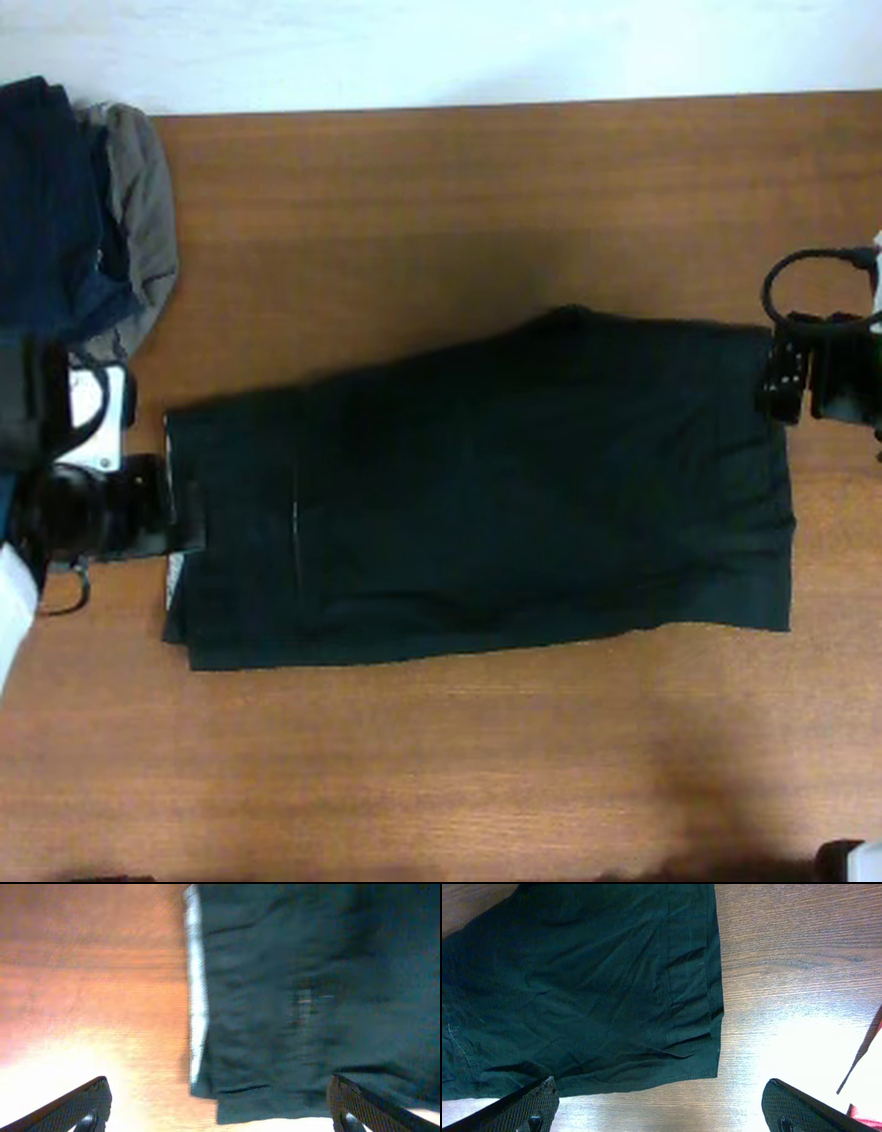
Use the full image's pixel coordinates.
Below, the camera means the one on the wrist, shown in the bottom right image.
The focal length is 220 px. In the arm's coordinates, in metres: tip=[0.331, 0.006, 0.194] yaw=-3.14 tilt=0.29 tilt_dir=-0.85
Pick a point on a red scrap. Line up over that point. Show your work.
Red scrap: pixel (877, 1052)
Going straight down, the gripper lands at: (690, 1003)
Offset right in the picture ≈ 0.214 m
Offset up in the picture ≈ -0.047 m
Picture right, in the arm's axes = (cos(yaw), sin(yaw)) = (cos(-3.14), sin(-3.14)) = (-1.000, -0.002)
Picture up, in the arm's axes = (-sin(yaw), cos(yaw)) = (0.002, -1.000)
Move = offset right · picture right + offset up · picture up = 0.214 · (-1.000, -0.002) + (-0.047) · (0.002, -1.000) = (-0.214, 0.047) m
New position = tip + move = (0.331, 0.006) + (-0.214, 0.047) = (0.117, 0.053) m
Distance to move = √((-0.214)² + 0.047²) = 0.219 m
Lined up before the move (within 0.02 m)? 0.219 ≥ 0.02, so no
